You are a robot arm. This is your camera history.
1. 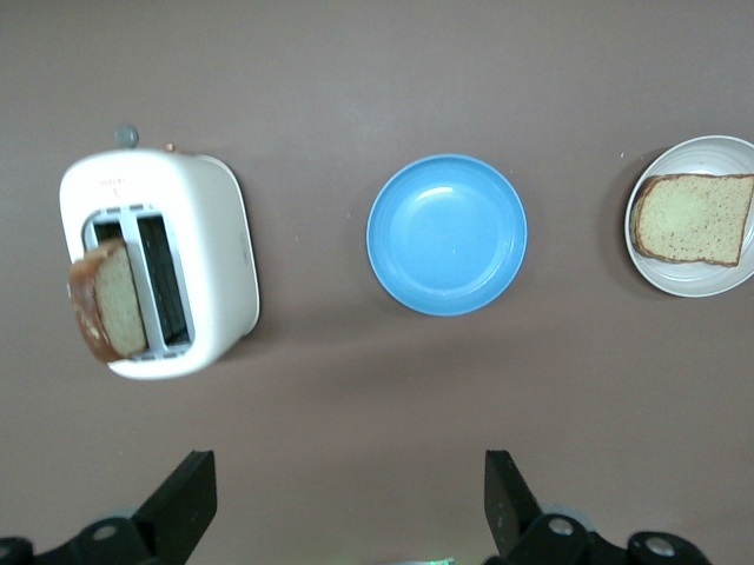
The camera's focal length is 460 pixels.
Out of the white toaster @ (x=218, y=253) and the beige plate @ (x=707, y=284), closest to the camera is the white toaster.
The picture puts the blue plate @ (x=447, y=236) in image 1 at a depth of 582 mm.
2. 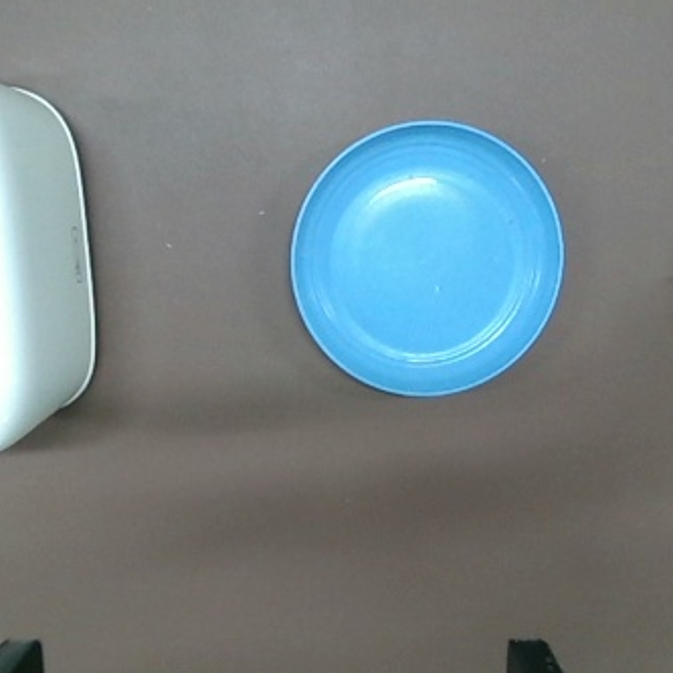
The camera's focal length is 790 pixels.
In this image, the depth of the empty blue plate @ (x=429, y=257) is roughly 585 mm.
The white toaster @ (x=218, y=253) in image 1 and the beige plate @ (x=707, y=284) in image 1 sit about 602 mm from each other.
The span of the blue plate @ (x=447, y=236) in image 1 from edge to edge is 199 mm.
